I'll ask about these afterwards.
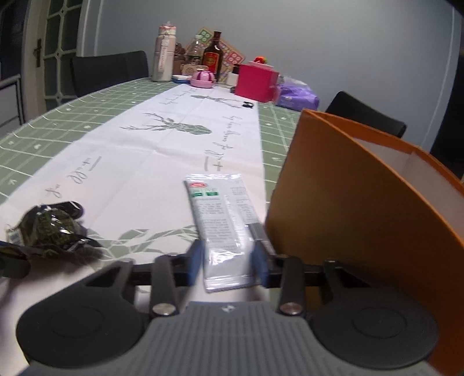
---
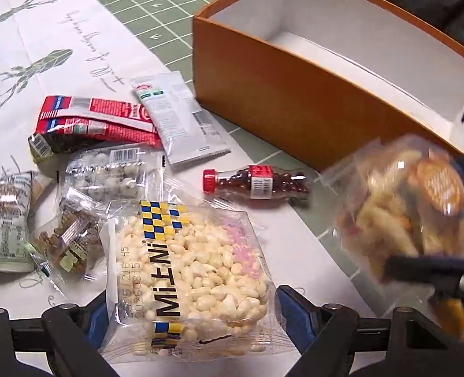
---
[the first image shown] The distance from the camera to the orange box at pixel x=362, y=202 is 95 mm.
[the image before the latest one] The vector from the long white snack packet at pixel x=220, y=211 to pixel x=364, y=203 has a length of 122 mm.
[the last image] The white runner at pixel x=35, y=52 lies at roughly 412 mm from the camera.
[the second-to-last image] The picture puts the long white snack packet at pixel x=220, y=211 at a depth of 188 mm.
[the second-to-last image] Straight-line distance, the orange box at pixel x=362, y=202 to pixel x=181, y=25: 1102 mm.
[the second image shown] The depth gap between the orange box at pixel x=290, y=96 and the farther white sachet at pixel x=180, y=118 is 55 mm.
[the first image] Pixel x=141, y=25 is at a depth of 778 mm.
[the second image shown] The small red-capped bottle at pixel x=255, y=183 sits 279 mm from the camera.
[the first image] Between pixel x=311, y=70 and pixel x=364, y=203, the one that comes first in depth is pixel x=364, y=203.
